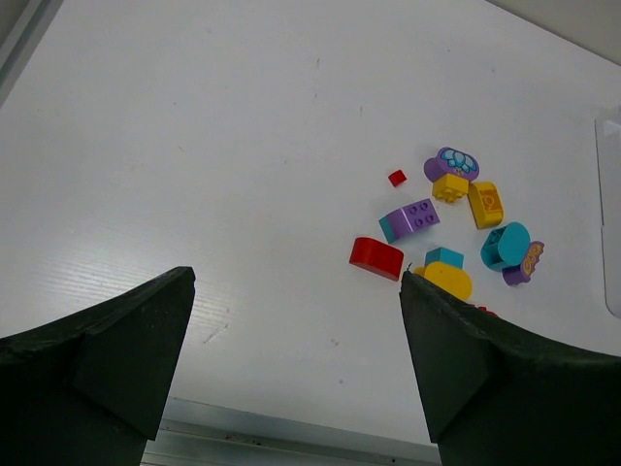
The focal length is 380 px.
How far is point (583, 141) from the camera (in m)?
0.616
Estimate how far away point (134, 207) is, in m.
0.385
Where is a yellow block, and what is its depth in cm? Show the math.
Location: (486, 204)
Edge pixels: (479, 181), (492, 225)
Apparent size = sqrt((492 - 479)**2 + (225 - 181)**2) = 46 px
Actual size ~ 6.0 cm
Depth = focal length * actual size / apparent size = 380 * 6.0 / 46 = 49.6 cm
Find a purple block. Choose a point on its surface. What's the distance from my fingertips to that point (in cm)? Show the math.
Where the fingertips would meet: pixel (294, 279), depth ~ 14.9 cm
Purple block: pixel (453, 162), depth ~ 48.1 cm
Forward = object depth - fingertip depth = 48.1 - 14.9 = 33.2 cm
Right of the fingertips ~ 18.7 cm
Down from the fingertips ~ -11.0 cm
Total distance = sqrt(forward**2 + right**2 + down**2) = sqrt(33.2**2 + 18.7**2 + (-11.0)**2) = 39.7 cm
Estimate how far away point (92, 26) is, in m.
0.427
